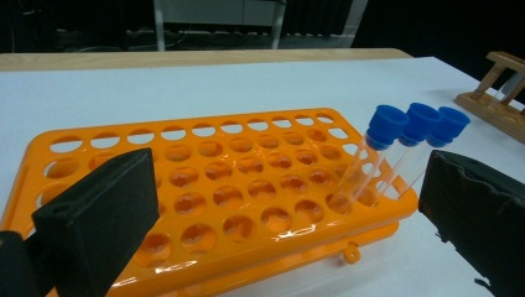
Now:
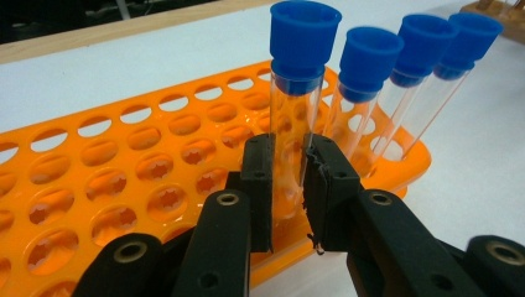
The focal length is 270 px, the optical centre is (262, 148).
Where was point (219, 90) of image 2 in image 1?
[265, 125]
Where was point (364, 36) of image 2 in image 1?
[387, 111]
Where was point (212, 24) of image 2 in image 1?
[253, 69]
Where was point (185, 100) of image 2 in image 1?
[239, 127]
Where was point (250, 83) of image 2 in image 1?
[289, 124]
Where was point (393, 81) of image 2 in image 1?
[399, 140]
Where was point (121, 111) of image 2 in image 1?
[193, 126]
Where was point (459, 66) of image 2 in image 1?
[442, 139]
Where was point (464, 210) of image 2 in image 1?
[442, 253]
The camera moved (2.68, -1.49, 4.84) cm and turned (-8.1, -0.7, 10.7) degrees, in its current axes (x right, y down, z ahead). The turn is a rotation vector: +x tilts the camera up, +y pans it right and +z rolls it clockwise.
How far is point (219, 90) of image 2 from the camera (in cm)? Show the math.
Same point in image 1: (265, 125)
Lens distortion: small
Corrected for the turn = (265, 125) rotated by (8.1, 0.7, -10.7) degrees = (260, 86)
Parallax in x = 260 - 219 = 41 px
Pixels from centre = 260 - 262 = -2 px
Depth = (focal length * move right - pixels from centre * move ahead) / parallax = (270 * 2.68 - (-2) * 4.84) / 41 = (723.6 - (-9.68)) / 41 = 733.28 / 41 = 17.9 cm
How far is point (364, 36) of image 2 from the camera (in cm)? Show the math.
Same point in image 1: (387, 111)
Lens distortion: small
Corrected for the turn = (387, 111) rotated by (8.1, 0.7, -10.7) degrees = (383, 47)
Parallax in x = 383 - 364 = 19 px
Pixels from centre = 383 - 262 = 121 px
Depth = (focal length * move right - pixels from centre * move ahead) / parallax = (270 * 2.68 - 121 * 4.84) / 19 = (723.6 - 585.64) / 19 = 137.96 / 19 = 7.3 cm
